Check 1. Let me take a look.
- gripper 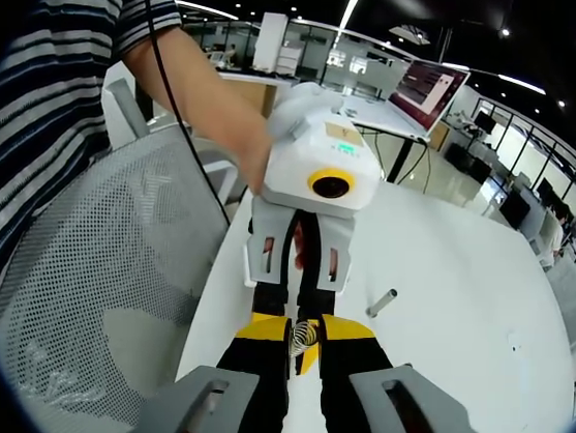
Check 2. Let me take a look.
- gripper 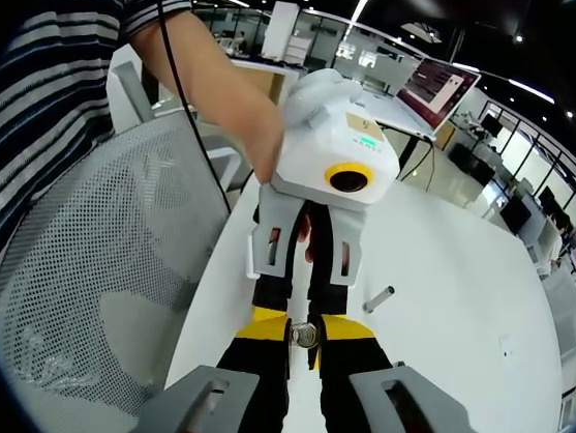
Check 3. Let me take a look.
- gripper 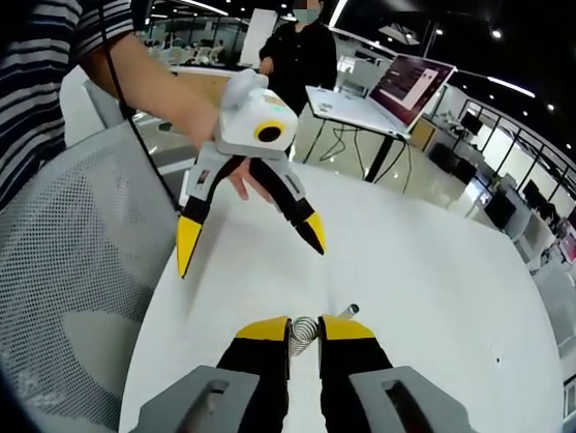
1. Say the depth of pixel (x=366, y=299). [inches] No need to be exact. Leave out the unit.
11
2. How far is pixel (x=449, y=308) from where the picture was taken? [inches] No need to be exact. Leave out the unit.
11
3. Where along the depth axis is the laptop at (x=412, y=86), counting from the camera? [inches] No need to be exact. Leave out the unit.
19
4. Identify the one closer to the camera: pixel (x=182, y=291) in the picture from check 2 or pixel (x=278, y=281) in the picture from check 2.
pixel (x=278, y=281) in the picture from check 2
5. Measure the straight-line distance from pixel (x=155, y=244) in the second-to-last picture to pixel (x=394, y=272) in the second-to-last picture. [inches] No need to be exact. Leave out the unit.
14
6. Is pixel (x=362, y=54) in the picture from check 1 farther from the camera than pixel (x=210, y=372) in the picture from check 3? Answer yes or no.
Yes
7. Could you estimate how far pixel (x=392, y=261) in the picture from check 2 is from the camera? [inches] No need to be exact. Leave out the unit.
13
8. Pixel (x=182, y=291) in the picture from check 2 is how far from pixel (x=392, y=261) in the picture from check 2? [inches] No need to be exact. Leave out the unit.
13
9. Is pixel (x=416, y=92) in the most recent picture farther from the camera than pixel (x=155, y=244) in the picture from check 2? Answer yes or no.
Yes
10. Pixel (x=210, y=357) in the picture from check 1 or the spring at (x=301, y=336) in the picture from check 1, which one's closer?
spring at (x=301, y=336) in the picture from check 1
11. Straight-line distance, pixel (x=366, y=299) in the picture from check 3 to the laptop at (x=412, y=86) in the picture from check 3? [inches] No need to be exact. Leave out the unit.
23
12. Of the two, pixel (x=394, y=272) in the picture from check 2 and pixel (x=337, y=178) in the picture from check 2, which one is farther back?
pixel (x=394, y=272) in the picture from check 2
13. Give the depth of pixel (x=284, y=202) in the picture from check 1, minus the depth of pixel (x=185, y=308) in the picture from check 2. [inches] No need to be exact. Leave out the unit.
-4
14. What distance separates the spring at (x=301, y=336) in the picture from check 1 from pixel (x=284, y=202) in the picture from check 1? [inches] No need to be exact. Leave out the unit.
4
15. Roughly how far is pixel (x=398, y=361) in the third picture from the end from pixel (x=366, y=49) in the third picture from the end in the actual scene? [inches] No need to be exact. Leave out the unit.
223
